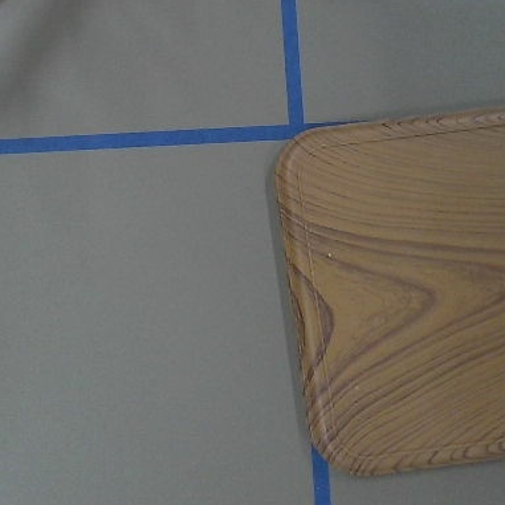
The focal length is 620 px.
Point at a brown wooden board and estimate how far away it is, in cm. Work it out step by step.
Position in the image: (449, 239)
Edges: (442, 117), (481, 459)
Apparent size = sqrt((481 - 442)^2 + (459 - 117)^2) = 344 px
Actual size: about 21.2 cm
Distance = focal length * actual size / apparent size = 620 * 21.2 / 344 = 38.2 cm
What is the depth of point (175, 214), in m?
0.40
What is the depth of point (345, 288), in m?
0.39
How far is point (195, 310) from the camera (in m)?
0.40
